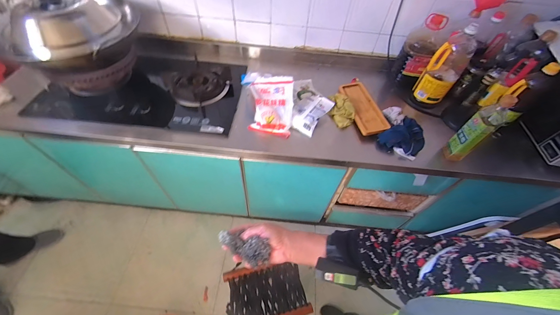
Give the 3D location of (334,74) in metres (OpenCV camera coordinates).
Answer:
(0.268, -0.405, 1.151)

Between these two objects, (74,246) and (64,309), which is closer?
(64,309)

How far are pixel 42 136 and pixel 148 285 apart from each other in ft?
2.715

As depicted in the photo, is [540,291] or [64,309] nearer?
[540,291]

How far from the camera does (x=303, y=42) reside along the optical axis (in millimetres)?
1074

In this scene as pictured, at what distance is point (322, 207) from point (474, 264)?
3.706 feet

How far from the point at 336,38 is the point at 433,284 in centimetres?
106.1

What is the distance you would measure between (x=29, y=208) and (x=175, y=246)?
96.2 cm

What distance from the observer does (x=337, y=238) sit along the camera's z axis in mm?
425

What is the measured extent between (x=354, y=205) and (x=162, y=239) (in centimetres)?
110.1

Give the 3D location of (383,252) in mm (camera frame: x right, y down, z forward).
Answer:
(166, 152, 375)

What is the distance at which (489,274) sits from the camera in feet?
0.581

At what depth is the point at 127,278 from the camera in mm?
1204

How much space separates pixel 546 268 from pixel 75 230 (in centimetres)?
189.4

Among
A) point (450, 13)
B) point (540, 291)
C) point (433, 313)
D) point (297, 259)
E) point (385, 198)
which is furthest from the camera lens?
point (385, 198)

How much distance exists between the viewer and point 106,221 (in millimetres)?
1415

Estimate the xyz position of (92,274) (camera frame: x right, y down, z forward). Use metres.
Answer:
(-1.003, 0.623, 1.255)

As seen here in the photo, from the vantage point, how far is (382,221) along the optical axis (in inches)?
52.13

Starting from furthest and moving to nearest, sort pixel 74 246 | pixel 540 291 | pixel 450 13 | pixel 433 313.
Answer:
1. pixel 74 246
2. pixel 450 13
3. pixel 433 313
4. pixel 540 291

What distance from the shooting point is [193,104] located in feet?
2.970

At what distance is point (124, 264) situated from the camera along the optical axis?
1271 mm

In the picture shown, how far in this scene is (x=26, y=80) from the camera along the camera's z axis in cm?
85.0
